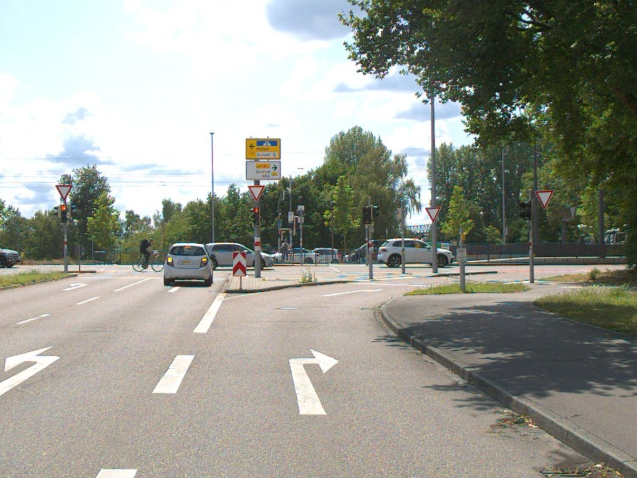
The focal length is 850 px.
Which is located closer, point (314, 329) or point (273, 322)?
point (314, 329)

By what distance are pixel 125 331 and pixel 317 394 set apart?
21.5 feet

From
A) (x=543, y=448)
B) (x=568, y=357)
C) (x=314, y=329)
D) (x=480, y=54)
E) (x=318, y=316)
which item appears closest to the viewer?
(x=543, y=448)

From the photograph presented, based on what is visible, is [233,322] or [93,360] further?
[233,322]

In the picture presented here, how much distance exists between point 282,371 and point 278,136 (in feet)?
99.9

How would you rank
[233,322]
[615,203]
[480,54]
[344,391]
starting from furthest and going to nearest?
[615,203]
[233,322]
[480,54]
[344,391]

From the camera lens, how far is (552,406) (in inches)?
306

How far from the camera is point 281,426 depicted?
7.23m

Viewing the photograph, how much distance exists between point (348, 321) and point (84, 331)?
538 centimetres

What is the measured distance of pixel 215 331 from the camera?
48.3ft

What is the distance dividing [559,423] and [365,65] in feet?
37.5

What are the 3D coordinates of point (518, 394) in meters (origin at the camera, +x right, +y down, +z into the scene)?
(1.95, 1.45, 8.42)

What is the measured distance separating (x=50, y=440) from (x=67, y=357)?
4708mm

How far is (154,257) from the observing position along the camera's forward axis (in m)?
44.4

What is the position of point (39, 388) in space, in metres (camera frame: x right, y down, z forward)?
(-2.90, 1.48, 8.71)

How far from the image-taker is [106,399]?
26.8 feet

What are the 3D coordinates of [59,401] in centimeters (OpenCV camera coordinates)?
(-248, 148, 801)

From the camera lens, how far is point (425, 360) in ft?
37.6

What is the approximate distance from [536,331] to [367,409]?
20.7 feet

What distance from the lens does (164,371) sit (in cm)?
1018

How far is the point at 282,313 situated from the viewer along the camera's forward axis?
62.3ft

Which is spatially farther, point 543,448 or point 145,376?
point 145,376

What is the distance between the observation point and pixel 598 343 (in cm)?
1178
